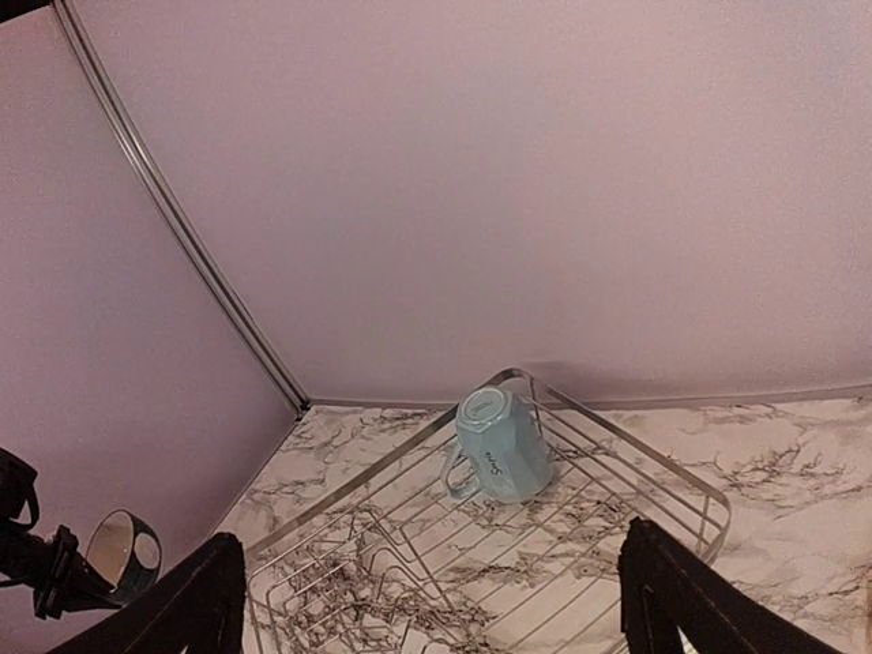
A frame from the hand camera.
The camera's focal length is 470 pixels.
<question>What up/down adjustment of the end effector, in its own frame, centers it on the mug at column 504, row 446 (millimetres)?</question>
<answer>Down by 202 millimetres</answer>
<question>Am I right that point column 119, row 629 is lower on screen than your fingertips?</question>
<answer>Yes</answer>
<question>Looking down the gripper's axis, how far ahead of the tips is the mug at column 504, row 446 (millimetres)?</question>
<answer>Approximately 271 millimetres</answer>
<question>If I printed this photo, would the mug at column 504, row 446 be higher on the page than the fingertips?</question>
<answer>Yes</answer>
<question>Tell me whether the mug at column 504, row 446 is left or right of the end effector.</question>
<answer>Right</answer>
